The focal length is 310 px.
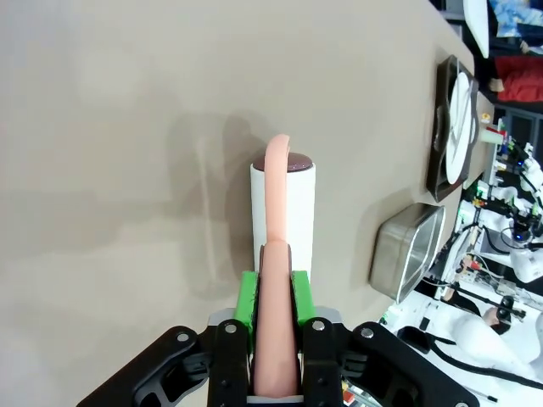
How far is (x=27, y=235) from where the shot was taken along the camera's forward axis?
0.121 m

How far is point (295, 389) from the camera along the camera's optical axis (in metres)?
0.091

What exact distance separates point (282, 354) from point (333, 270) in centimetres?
26.2

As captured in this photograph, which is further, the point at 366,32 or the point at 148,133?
the point at 366,32

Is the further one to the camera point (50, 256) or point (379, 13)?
point (379, 13)

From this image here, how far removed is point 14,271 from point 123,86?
114mm

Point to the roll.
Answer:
[285, 212]

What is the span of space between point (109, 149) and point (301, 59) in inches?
6.32

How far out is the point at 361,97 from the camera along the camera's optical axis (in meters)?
0.299

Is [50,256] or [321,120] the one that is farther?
[321,120]

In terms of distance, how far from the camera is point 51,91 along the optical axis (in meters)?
0.113

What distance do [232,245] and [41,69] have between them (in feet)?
0.560

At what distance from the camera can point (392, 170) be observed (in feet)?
1.323

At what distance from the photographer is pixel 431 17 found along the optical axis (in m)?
0.403

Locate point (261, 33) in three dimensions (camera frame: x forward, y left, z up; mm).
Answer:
(190, 6, 121)

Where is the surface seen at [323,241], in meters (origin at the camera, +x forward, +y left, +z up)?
(0.317, -0.055, -0.034)

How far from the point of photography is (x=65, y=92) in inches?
4.66

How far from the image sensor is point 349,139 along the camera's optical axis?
0.987ft
